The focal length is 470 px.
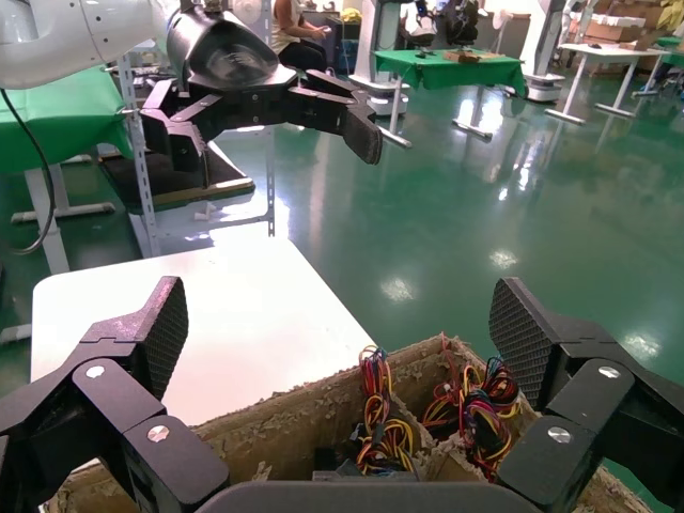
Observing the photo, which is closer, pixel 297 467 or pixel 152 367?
pixel 152 367

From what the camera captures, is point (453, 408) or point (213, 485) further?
point (453, 408)

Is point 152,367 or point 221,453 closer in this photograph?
point 152,367

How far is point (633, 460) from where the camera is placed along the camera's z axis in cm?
9.8

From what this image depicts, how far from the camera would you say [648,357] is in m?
1.766

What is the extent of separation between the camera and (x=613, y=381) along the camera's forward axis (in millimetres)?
96

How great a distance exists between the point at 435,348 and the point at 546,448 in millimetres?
429

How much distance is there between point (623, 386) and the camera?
9.4 centimetres

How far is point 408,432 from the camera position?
413 mm

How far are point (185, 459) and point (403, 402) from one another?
0.457m

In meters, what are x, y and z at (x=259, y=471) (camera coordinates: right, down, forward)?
(-0.077, 0.201, 0.426)

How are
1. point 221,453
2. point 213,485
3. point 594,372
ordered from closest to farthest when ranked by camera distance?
1. point 213,485
2. point 594,372
3. point 221,453

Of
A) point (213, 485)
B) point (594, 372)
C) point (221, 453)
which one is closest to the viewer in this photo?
point (213, 485)

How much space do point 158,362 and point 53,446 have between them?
33 millimetres

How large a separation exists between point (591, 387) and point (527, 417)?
0.381 metres

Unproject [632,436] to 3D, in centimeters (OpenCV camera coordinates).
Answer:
(5.7, 3.6, 9.6)

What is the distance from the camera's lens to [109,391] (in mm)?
86

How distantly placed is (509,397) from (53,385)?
404mm

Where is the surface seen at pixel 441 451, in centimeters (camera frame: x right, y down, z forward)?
(8.7, 17.2, 41.5)

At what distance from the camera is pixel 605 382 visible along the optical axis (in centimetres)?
9.5

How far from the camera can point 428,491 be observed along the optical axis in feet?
0.210

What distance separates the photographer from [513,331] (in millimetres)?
135

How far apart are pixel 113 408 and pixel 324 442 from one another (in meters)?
0.420
